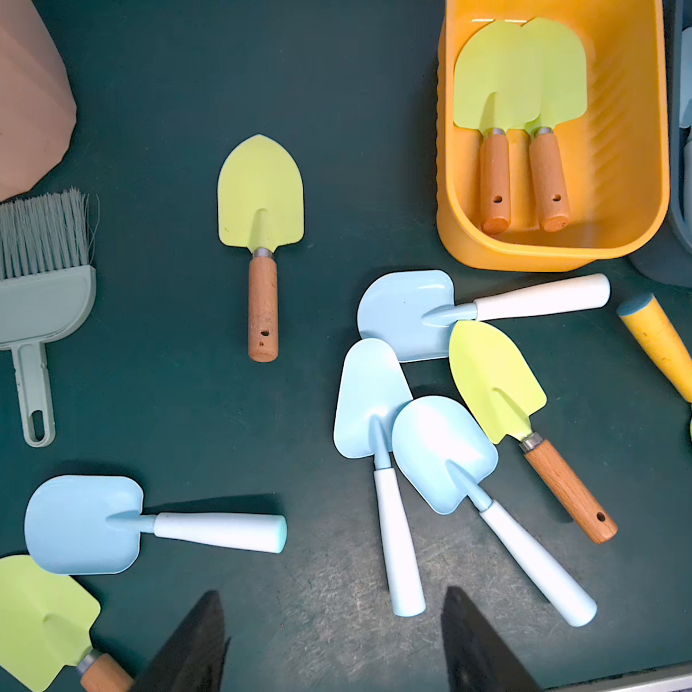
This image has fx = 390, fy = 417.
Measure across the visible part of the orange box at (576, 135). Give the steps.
True span ≈ 16.7 cm
Edge pixels: (437, 135), (666, 135)
Span in pixels = 666 − 437 = 229 px
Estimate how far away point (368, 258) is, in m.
0.333
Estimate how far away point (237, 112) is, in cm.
33.9
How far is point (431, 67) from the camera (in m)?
0.347
